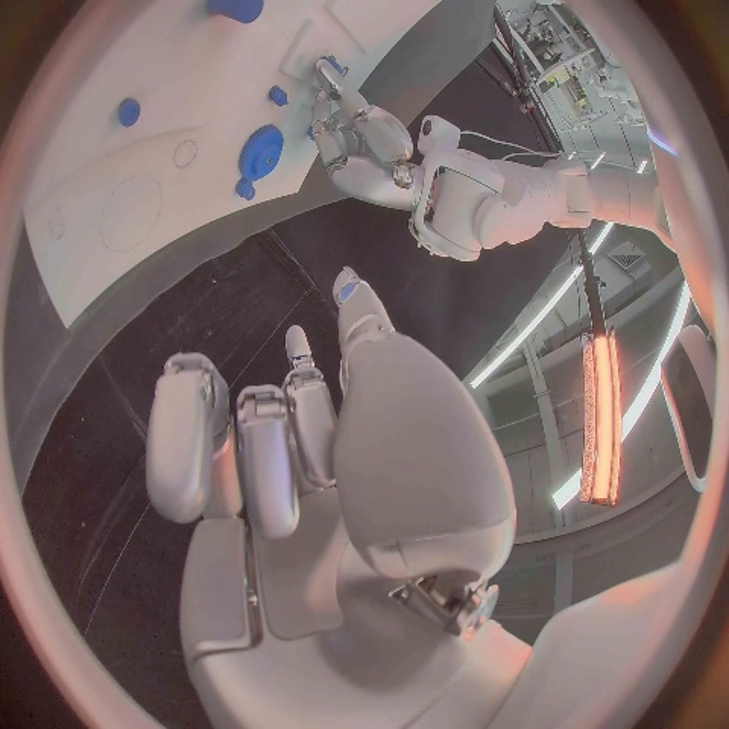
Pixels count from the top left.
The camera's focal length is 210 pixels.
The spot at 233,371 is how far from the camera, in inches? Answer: 26.4
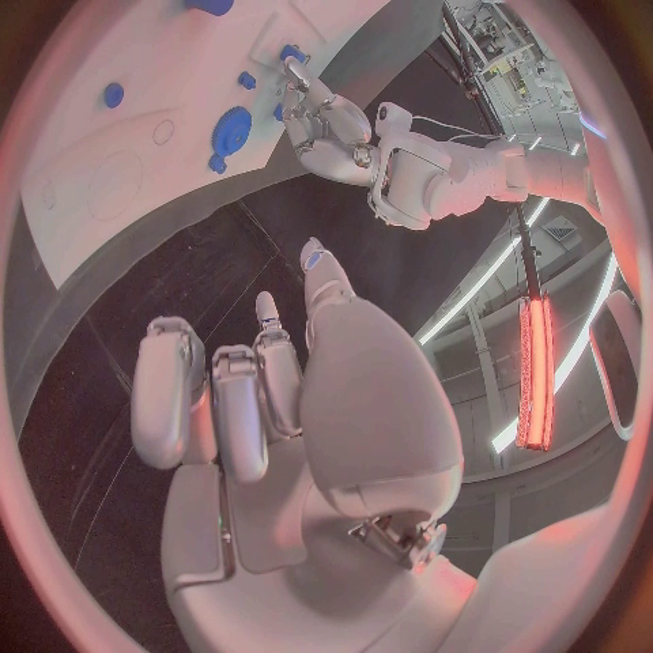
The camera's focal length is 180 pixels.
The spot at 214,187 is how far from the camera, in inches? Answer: 9.2
